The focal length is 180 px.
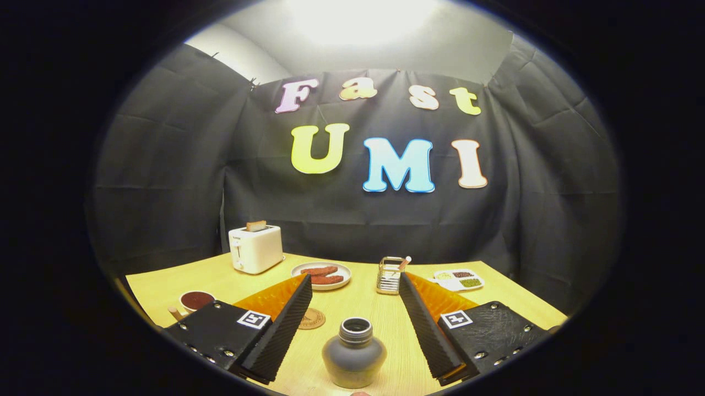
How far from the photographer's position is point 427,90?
0.823m

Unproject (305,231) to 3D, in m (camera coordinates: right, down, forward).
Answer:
(-0.268, 0.157, 0.895)

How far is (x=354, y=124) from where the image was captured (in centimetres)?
88.6

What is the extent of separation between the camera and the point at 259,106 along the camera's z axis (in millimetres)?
1067

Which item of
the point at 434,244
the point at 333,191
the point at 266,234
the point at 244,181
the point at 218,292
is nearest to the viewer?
the point at 218,292

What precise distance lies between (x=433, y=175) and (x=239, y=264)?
3.006 feet

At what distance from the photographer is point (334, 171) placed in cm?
88.5

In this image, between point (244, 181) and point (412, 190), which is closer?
point (412, 190)

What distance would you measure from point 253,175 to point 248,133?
41.3 cm

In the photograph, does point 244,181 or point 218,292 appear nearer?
point 218,292

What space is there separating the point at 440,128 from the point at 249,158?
1.189 metres

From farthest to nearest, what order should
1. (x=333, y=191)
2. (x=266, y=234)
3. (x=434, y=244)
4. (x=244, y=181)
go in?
(x=244, y=181) → (x=333, y=191) → (x=434, y=244) → (x=266, y=234)

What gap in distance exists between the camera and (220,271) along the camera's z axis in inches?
19.05

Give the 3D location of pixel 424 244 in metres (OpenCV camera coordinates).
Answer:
(0.310, 0.206, 0.771)

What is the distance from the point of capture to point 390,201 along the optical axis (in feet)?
2.684

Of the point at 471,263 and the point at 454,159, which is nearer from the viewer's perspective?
the point at 471,263

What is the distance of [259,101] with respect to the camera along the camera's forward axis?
3.534ft

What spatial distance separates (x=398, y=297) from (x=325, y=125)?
3.272 feet

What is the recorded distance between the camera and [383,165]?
0.835 m

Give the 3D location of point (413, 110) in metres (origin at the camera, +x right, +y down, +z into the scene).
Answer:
(0.307, -0.599, 0.827)

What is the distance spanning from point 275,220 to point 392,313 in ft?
2.712

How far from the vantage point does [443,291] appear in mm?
103

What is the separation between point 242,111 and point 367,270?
165.8 cm
